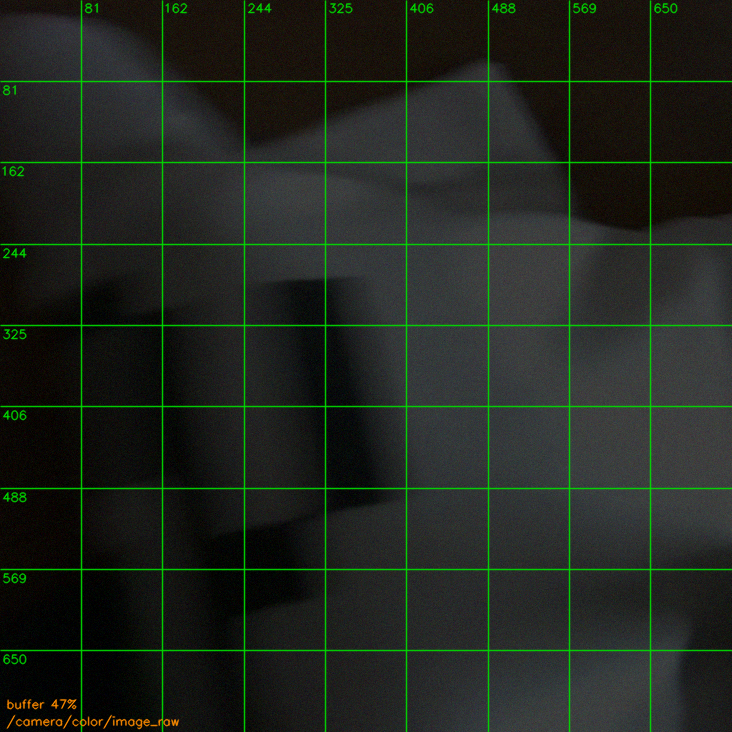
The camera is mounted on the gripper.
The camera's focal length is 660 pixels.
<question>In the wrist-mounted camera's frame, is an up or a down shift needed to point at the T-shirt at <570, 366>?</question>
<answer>up</answer>
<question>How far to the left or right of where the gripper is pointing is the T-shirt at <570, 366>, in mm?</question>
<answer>right 22 millimeters</answer>
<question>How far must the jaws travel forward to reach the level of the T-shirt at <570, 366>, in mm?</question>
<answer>32 millimeters</answer>
